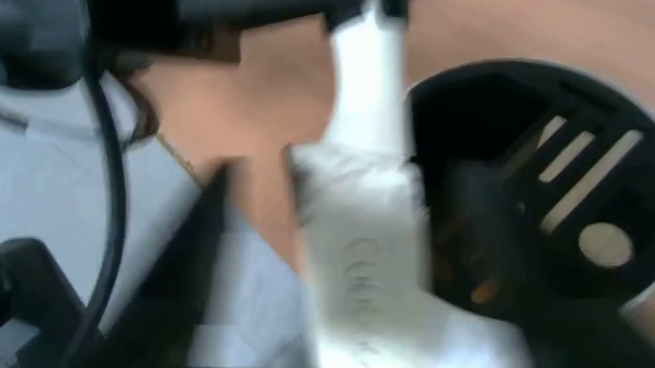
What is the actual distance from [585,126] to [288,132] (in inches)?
13.75

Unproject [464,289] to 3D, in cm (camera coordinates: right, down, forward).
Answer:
(5.9, 4.6, 18.6)

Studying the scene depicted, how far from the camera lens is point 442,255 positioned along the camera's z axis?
7.95 inches

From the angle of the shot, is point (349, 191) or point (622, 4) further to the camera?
point (622, 4)

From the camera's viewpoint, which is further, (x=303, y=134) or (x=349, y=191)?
(x=303, y=134)

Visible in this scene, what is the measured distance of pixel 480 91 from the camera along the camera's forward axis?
24.0 cm

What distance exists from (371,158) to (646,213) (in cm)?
13.8

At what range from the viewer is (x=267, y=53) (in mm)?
597

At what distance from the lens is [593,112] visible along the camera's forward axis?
213 millimetres

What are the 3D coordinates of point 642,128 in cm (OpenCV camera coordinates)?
(14.9, -2.6, 20.3)

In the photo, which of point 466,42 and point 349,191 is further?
point 466,42

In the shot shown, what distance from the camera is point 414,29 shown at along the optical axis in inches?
22.02

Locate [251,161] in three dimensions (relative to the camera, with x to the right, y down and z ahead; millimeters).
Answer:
(-88, -27, 502)

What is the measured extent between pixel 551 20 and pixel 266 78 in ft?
1.19

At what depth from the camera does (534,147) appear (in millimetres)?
218

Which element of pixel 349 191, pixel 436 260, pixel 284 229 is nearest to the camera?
pixel 349 191

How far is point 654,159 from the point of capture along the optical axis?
0.20m

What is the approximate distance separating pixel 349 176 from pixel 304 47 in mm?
493

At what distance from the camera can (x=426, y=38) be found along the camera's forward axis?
0.55m

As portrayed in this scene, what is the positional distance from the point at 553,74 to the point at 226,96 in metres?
0.43

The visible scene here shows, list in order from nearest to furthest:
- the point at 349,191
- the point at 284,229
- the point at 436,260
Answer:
the point at 349,191
the point at 436,260
the point at 284,229

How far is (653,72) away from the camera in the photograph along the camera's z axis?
458mm

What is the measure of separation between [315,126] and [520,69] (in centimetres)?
30.4
